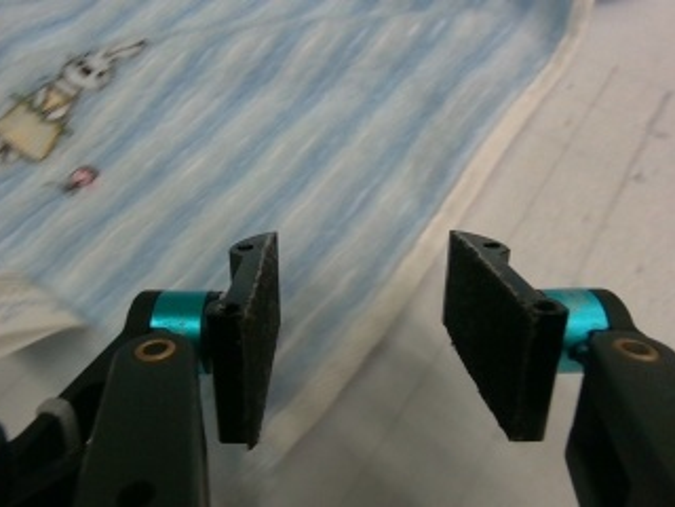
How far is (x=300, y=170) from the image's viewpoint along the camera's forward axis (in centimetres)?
14.4

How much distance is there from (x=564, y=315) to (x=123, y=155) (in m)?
0.132

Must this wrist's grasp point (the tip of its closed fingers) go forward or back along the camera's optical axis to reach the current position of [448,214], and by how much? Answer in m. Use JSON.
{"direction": "forward", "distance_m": 0.026}

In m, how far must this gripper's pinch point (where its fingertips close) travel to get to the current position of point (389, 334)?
0.016

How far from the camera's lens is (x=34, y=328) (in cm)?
11.0

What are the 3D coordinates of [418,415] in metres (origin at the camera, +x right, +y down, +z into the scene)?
(0.019, 0.038, 0.108)

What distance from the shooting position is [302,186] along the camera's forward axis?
0.460 feet

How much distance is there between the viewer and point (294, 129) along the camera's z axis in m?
0.153

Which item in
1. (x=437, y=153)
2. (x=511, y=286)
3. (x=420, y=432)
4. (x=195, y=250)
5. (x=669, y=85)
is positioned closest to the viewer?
(x=511, y=286)

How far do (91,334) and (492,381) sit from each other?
9.6 cm

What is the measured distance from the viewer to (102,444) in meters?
0.048

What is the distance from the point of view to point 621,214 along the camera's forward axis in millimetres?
141

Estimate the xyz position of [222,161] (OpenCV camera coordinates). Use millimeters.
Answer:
(-37, -29, 144)

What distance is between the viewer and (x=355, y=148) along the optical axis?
149 millimetres

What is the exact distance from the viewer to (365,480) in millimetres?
100

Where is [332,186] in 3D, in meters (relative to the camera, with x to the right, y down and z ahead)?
(-0.002, -0.020, 0.141)

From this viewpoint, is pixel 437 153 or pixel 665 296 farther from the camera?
pixel 437 153

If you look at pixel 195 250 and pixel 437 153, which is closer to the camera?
pixel 195 250

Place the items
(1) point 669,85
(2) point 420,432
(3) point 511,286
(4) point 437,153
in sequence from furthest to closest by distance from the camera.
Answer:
(1) point 669,85 → (4) point 437,153 → (2) point 420,432 → (3) point 511,286

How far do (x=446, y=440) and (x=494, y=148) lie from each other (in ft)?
0.308

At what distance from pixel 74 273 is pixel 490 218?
119mm

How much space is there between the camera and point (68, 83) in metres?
0.158

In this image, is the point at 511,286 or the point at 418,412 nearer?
the point at 511,286

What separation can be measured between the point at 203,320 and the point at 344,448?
0.163 ft

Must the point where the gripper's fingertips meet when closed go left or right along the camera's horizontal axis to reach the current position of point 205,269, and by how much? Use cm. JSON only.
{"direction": "left", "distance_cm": 3.9}

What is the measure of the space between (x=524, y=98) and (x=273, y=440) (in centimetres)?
14.1

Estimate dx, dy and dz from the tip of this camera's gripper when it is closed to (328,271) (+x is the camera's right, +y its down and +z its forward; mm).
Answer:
(-6, -4, 13)
